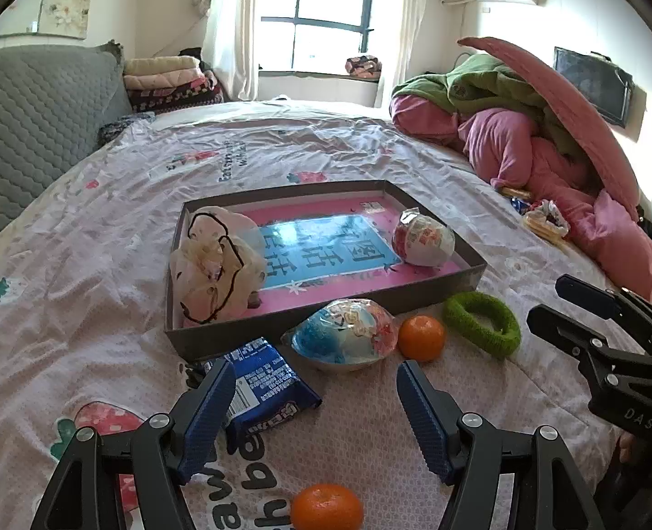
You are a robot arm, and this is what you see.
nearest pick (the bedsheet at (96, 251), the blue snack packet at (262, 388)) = The blue snack packet
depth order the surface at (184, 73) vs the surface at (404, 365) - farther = The surface at (184, 73)
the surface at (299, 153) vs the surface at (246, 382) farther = The surface at (299, 153)
